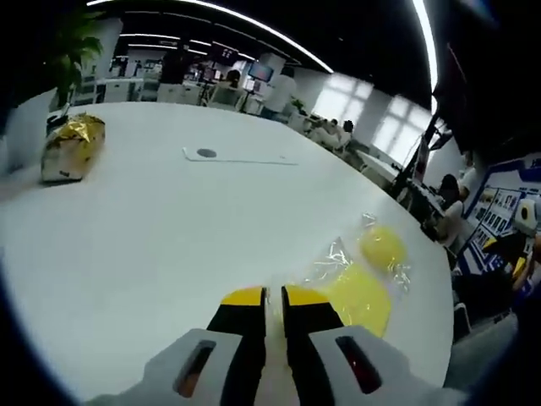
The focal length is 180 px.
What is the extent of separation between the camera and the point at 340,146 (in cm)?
359.2

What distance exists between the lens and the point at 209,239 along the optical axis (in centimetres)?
17.6

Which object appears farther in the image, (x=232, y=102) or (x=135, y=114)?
(x=232, y=102)

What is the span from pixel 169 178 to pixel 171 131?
0.23 m

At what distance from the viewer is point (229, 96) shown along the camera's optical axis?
2244 mm

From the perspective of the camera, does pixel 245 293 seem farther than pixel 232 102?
No

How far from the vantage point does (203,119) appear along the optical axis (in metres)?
0.55

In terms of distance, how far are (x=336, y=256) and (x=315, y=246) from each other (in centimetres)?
3.5

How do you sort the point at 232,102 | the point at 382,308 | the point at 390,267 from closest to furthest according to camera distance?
the point at 382,308, the point at 390,267, the point at 232,102

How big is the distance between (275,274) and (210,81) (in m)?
3.25

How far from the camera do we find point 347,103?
170.09 inches

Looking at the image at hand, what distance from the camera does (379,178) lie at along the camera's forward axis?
7.332ft

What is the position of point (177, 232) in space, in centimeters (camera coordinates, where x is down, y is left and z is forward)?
(3.0, 10.0, 16.6)

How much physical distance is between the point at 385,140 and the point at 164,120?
16.131 ft

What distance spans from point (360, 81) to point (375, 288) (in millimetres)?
5738

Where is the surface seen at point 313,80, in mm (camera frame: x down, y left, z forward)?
(-4064, -1297, 4843)

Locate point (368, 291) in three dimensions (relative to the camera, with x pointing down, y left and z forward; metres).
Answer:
(0.082, -0.087, 0.135)

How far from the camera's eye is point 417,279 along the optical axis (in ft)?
0.81

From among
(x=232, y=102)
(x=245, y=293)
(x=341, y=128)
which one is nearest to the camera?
(x=245, y=293)

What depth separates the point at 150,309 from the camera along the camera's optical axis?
0.09 meters

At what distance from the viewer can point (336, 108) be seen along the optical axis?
4567 millimetres

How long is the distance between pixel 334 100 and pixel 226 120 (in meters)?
5.20

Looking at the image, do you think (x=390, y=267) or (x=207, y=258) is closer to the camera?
(x=207, y=258)
